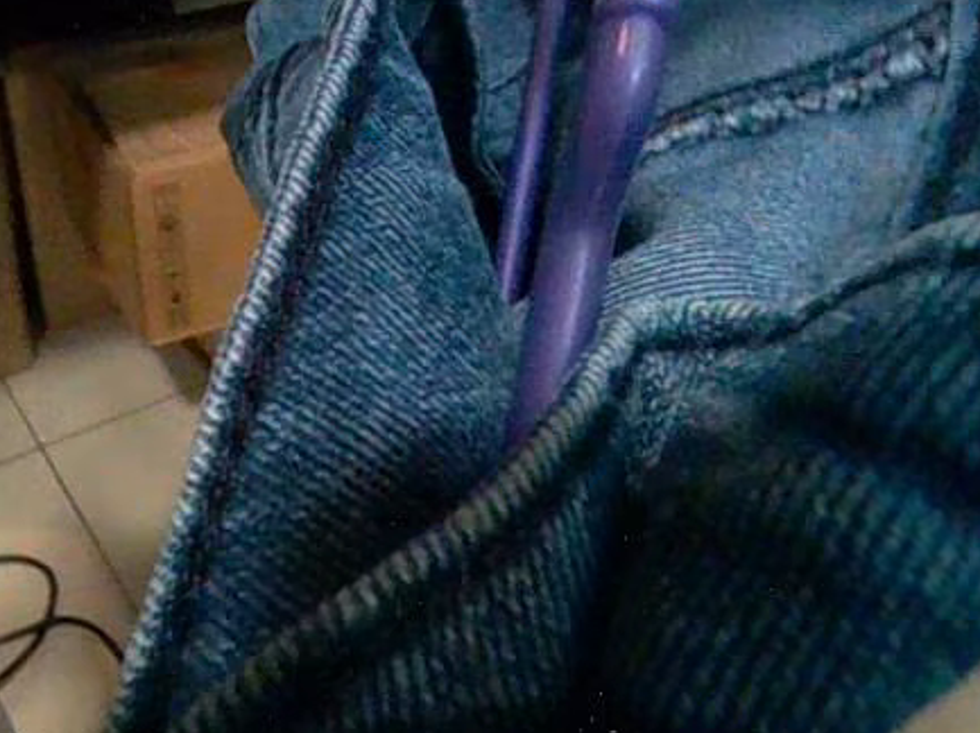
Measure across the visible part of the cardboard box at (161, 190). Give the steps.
Physical size: about 26.3 cm
Edge pixels: (152, 56), (171, 340)
Apparent size = sqrt((171 - 152)^2 + (340 - 56)^2) = 285 px
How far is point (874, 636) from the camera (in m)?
0.062
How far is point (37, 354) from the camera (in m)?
1.067
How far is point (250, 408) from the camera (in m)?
0.070
